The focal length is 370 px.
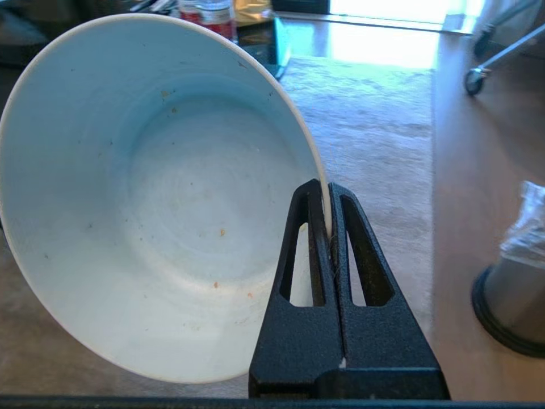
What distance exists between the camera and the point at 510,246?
1.881 feet

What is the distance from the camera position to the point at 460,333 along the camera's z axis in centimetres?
78.5

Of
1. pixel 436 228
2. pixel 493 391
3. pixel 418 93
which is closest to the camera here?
pixel 493 391

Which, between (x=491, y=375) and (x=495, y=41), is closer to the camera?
(x=491, y=375)

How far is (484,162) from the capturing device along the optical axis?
1.165m

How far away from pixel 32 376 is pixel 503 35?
218.7 cm

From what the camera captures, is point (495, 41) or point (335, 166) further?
point (495, 41)

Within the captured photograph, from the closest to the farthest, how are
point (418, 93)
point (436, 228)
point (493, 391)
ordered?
point (493, 391) → point (436, 228) → point (418, 93)

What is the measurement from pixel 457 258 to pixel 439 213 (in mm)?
155

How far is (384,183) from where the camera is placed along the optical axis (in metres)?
1.113

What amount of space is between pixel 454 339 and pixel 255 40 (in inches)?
32.49

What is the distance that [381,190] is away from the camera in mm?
1095

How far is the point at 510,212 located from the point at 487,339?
0.427 meters

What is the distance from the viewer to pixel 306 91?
149.4 cm

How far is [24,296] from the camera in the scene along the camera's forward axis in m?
0.922

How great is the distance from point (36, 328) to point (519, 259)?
1.010 m

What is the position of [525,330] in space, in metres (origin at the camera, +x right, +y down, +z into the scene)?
(0.529, 0.265, 0.724)

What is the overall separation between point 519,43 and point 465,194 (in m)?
0.608

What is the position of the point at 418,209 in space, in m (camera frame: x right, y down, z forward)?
(0.422, 0.016, 1.034)

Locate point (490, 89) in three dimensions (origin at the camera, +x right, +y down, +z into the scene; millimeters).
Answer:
(907, -478, 1456)

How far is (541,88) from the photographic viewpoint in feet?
4.769

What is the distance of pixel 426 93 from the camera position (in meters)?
1.440

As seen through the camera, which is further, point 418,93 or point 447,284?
point 418,93
